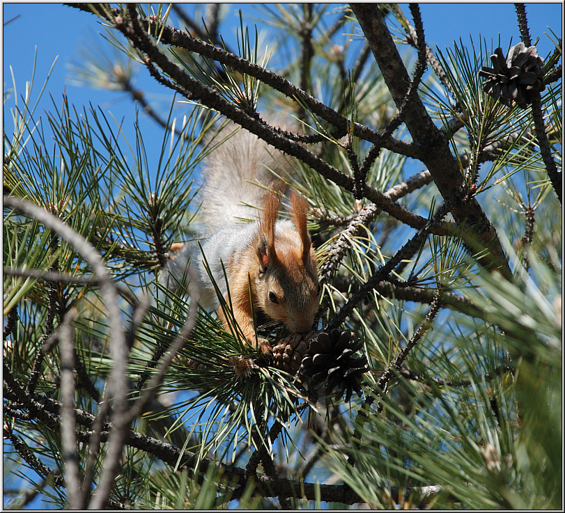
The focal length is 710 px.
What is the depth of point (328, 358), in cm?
42.3
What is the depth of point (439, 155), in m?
0.46
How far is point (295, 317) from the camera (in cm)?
52.9
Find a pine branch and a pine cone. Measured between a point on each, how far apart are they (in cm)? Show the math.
Pine branch: at (203, 465), depth ≈ 44.6 cm
Pine cone: at (335, 363), depth ≈ 42.0 cm
Difference across the image ≈ 10.6 cm
Depth difference = 44.6 - 42.0 = 2.6 cm
Distance = sqrt(difference across the image^2 + depth difference^2) = sqrt(10.6^2 + 2.6^2) = 10.9 cm
